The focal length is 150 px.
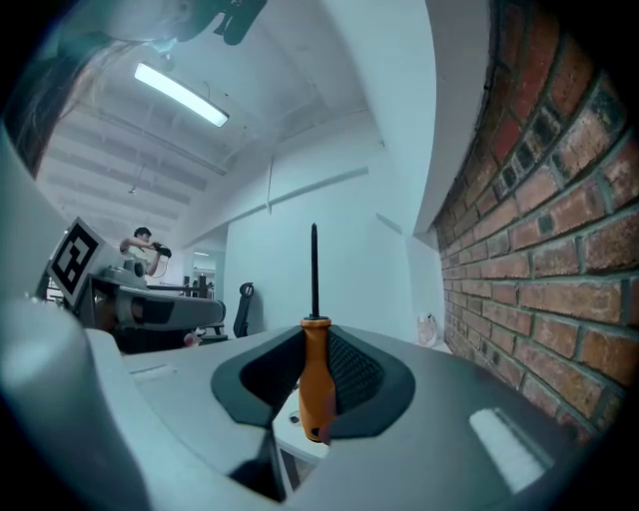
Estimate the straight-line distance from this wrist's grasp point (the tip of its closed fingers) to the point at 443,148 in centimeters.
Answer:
44.0

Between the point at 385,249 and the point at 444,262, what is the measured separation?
0.450 m

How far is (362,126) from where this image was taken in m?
1.359

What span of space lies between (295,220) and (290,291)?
29.66 inches

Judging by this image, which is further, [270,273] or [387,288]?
[270,273]

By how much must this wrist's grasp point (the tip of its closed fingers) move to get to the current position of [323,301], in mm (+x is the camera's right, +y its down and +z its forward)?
(55, 376, 1149)

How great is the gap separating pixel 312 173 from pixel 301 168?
0.210 meters

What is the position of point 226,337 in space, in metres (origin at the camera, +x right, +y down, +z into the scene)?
(-0.854, 0.795, 1.154)

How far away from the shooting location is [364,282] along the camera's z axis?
1.123 m

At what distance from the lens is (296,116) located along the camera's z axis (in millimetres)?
1656

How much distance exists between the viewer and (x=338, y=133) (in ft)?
4.882

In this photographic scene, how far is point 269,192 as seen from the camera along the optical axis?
182.1cm

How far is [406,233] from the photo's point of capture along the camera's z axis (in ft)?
3.014

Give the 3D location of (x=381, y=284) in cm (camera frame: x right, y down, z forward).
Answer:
(47.4, 24.5, 105.9)

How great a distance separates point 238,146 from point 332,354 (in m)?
2.983

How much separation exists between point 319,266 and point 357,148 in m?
1.259

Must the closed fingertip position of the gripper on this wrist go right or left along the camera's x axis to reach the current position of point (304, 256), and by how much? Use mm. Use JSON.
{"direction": "left", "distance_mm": 131}

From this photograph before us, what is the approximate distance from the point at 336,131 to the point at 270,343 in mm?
2092

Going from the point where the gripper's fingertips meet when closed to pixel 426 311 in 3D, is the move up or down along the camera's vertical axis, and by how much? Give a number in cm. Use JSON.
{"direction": "down", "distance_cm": 28.2}

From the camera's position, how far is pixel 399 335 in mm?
913

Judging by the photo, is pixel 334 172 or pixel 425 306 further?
pixel 334 172

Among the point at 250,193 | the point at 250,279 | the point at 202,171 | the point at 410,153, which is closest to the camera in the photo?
the point at 410,153

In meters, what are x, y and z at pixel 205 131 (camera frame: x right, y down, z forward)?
(-1.854, -1.985, 1.702)

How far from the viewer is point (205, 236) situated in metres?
2.794

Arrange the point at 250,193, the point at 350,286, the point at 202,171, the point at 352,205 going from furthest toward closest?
the point at 202,171 > the point at 250,193 > the point at 352,205 > the point at 350,286

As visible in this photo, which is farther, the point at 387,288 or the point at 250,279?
the point at 250,279

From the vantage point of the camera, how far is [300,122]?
1.749m
